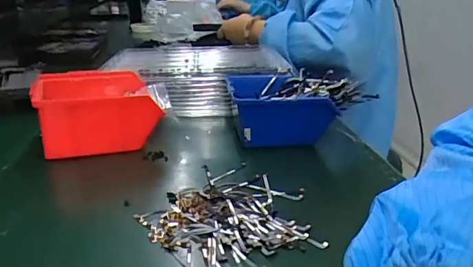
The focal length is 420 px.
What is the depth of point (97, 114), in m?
0.469
